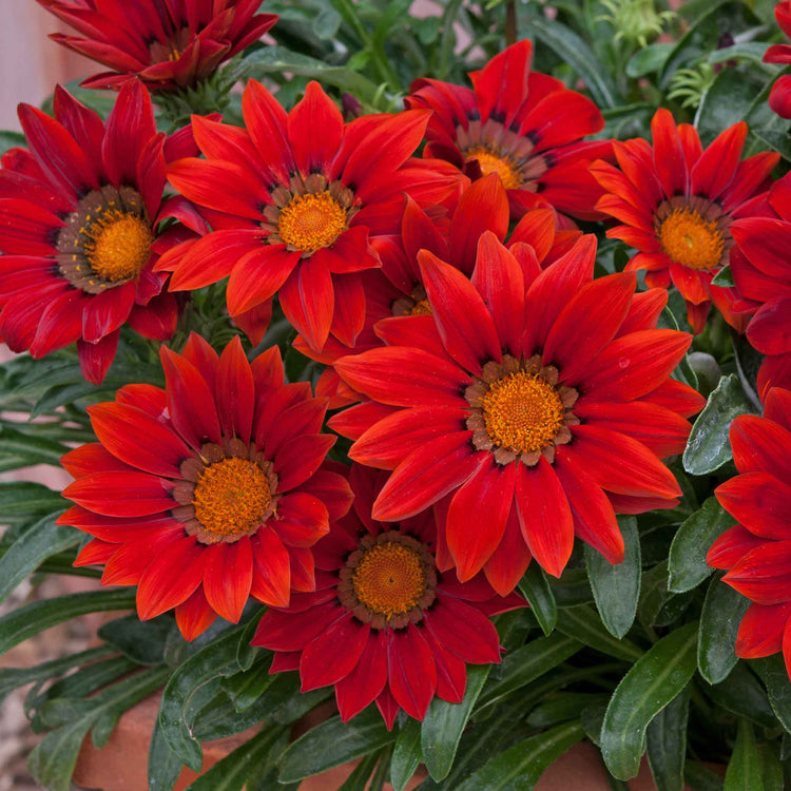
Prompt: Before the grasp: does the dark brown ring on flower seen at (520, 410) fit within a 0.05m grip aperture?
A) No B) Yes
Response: B

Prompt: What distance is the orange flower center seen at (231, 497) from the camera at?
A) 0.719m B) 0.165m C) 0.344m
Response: C

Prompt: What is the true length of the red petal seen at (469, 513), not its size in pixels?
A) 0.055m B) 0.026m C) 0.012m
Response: B

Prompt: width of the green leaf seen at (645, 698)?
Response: 0.012m.

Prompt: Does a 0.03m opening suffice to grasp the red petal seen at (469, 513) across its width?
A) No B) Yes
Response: B

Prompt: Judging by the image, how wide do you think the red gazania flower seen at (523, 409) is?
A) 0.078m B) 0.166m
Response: A

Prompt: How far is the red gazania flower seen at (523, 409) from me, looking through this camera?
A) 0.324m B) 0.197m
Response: A

